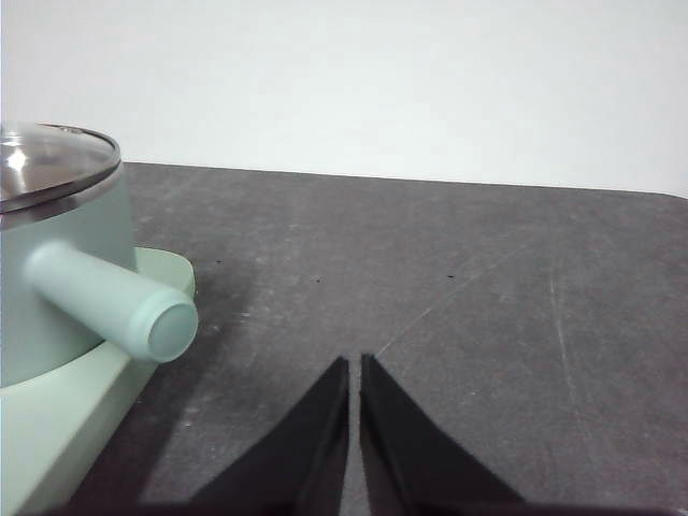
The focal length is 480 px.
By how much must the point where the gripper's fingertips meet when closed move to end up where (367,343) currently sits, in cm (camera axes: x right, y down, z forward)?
(1.0, 3.7, 24.7)

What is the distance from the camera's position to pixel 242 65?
67.7 centimetres

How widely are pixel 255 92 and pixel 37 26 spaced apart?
310 millimetres

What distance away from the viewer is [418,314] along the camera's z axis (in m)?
0.409

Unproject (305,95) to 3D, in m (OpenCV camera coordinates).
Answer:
(-0.066, -0.230, 0.691)

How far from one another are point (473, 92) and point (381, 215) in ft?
0.761

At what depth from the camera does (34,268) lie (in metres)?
0.220

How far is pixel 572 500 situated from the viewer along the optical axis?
0.846 feet

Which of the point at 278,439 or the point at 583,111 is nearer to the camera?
the point at 278,439

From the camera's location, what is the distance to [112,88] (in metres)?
0.703

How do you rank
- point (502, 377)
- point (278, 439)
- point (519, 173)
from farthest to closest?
point (519, 173)
point (502, 377)
point (278, 439)

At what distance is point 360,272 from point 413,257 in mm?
67

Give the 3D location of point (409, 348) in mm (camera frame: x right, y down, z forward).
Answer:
(43, 70, 367)

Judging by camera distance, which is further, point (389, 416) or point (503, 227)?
point (503, 227)

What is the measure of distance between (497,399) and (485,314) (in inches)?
4.02

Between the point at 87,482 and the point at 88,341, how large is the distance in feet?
0.239

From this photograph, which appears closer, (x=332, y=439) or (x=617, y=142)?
(x=332, y=439)

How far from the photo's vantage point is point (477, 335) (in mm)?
385

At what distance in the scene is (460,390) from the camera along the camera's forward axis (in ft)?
1.077

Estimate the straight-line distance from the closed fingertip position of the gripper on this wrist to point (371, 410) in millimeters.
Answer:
29

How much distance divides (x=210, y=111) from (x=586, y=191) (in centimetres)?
56.6

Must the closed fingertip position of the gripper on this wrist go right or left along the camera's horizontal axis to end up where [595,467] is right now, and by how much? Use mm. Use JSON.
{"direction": "right", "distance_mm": 137}

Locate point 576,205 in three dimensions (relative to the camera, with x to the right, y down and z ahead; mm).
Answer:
(306, -69, 665)

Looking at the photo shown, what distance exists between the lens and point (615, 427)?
306 mm

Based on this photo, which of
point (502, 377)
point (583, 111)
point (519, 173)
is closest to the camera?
point (502, 377)

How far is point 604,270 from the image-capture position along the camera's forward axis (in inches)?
19.50

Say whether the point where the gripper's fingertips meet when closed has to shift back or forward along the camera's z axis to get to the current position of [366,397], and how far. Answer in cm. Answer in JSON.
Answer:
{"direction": "back", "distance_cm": 2.4}
